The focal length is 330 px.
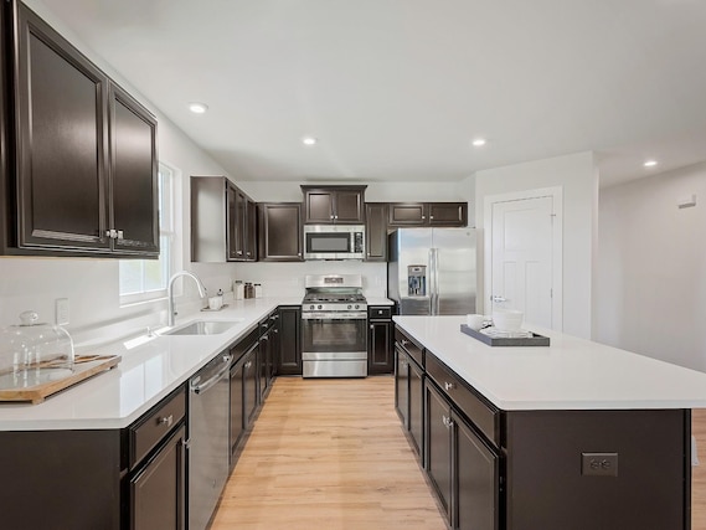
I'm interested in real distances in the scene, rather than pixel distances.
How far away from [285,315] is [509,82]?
3.15m

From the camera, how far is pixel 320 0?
1.50 m

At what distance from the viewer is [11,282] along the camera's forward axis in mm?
1327

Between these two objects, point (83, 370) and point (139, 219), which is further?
point (139, 219)

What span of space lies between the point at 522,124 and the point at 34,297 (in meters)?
3.54

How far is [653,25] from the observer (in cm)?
176

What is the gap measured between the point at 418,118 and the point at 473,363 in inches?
81.6

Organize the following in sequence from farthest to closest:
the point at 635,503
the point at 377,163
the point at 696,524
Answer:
the point at 377,163 → the point at 696,524 → the point at 635,503

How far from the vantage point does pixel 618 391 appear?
120cm

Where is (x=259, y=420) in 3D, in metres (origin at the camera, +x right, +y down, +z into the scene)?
(-0.84, 1.39, 2.92)

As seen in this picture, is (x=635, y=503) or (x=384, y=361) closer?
(x=635, y=503)

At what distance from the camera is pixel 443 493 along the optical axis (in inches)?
68.8

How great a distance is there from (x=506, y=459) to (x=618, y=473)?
1.23ft

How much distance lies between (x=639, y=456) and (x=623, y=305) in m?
4.85

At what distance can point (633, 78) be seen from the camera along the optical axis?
2.27 m

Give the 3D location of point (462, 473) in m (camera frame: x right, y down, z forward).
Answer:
(0.47, 0.92, 1.48)

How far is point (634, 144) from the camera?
3.47 metres

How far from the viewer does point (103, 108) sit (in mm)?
1346

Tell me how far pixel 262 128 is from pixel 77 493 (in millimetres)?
2670

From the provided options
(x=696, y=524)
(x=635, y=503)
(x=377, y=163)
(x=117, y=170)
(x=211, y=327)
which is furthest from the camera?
(x=377, y=163)

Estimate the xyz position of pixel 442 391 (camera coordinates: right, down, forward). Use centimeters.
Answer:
(45, 65, 173)

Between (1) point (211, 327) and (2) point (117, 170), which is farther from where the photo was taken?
(1) point (211, 327)

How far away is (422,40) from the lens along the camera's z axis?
179 cm
